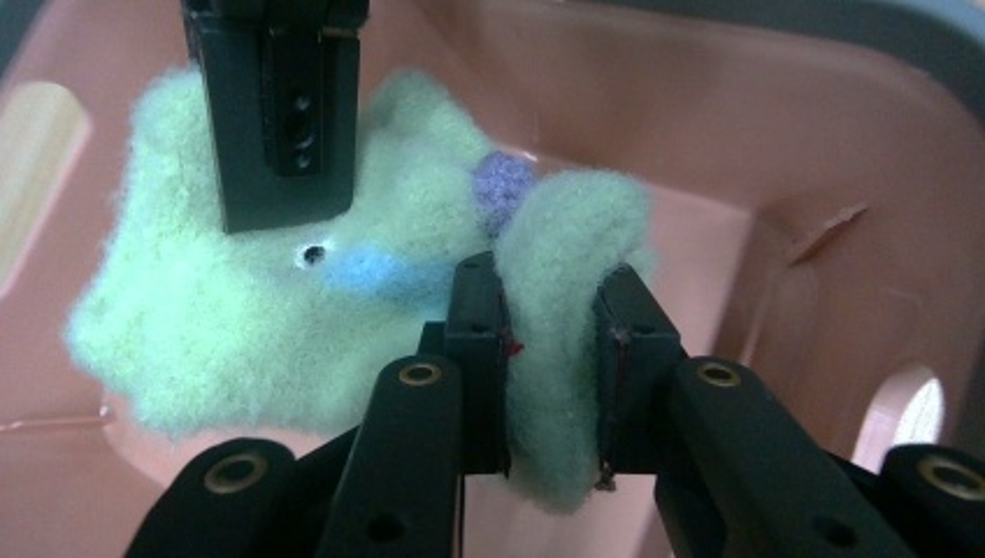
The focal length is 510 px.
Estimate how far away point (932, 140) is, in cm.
9.5
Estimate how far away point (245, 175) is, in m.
0.08
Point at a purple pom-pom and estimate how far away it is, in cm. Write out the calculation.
Location: (505, 177)
Edges: (475, 174), (520, 203)
Size in the image = √((520 − 475)² + (203 − 174)²) = 54 px
True size ≈ 1.0 cm
Distance from the camera = focal length × true size ÷ size in the image = 510 × 1.0 ÷ 54 = 9.4 cm
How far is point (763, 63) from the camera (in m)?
0.11
